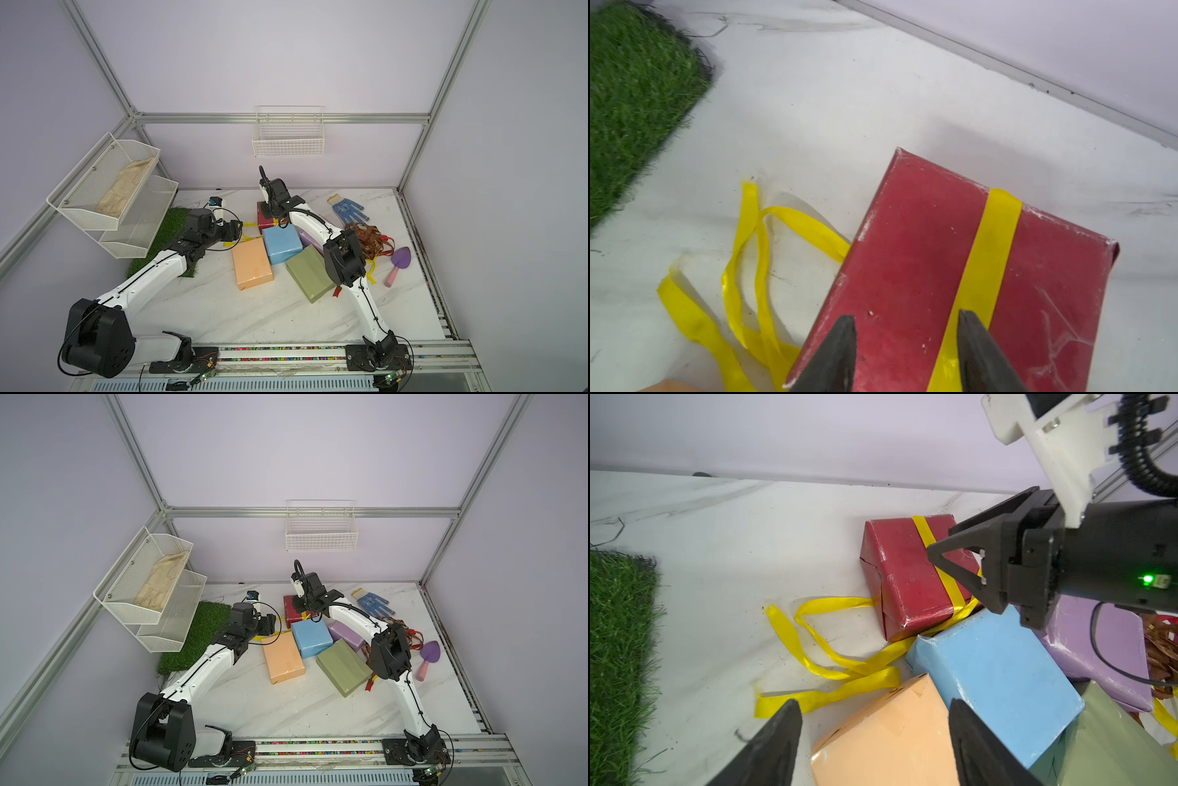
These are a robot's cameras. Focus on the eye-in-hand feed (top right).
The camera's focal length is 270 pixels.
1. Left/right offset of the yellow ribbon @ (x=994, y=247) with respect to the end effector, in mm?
Right 48 mm.
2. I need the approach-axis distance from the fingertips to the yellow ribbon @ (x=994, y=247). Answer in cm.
About 5.0 cm.
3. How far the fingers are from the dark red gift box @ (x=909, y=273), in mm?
About 50 mm.
